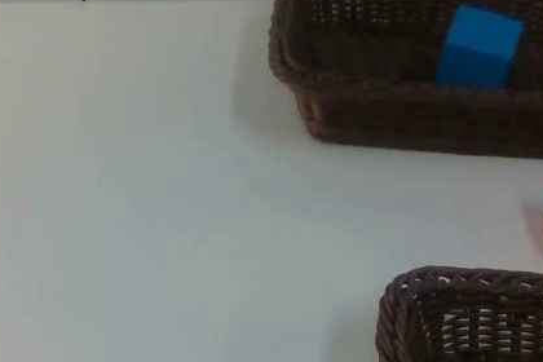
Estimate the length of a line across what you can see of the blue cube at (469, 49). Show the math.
Actual size ~ 4.9 cm
Endpoints: (445, 42), (512, 61)
Size in pixels = sqrt((512 - 445)**2 + (61 - 42)**2) = 70 px
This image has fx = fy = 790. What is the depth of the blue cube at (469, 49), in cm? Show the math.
Distance from the camera = focal length * actual size / size in pixels = 790 * 4.9 / 70 = 55.3 cm
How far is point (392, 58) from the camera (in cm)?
66.4
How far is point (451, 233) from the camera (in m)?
0.550
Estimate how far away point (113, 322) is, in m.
0.498
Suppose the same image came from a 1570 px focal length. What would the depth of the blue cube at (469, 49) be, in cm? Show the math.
Distance from the camera = focal length * actual size / size in pixels = 1570 * 4.9 / 70 = 109.9 cm
